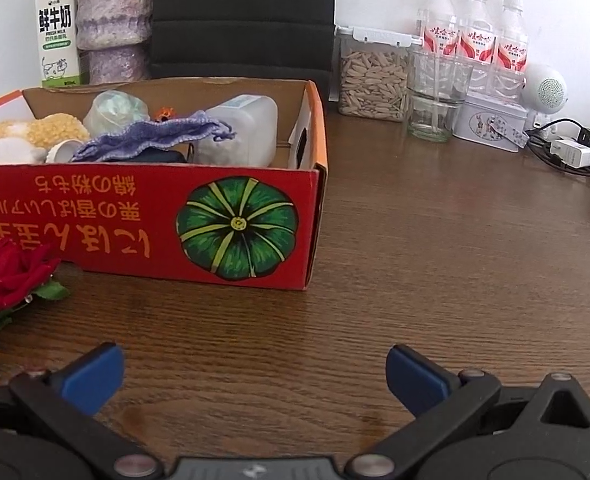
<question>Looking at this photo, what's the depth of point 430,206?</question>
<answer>The camera is 12.6 inches from point 430,206.</answer>
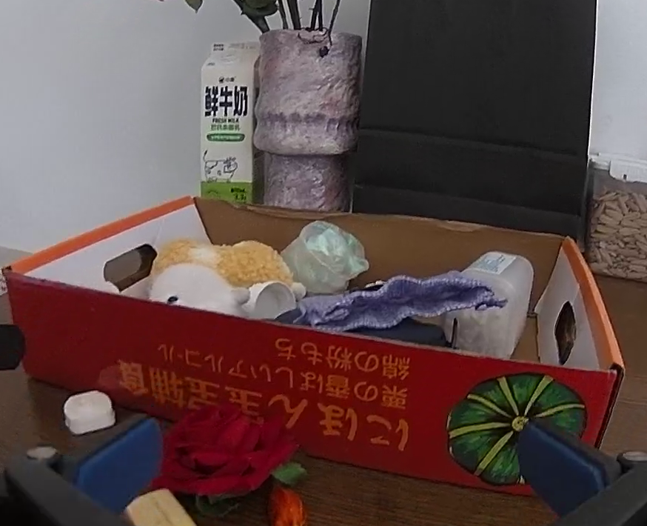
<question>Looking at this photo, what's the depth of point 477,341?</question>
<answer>The camera is 11.4 inches from point 477,341.</answer>
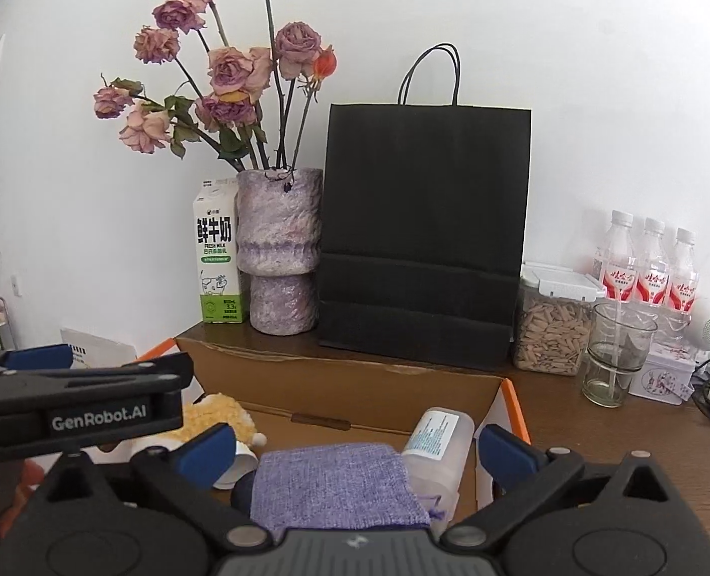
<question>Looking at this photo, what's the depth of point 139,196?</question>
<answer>The camera is 27.7 inches from point 139,196.</answer>
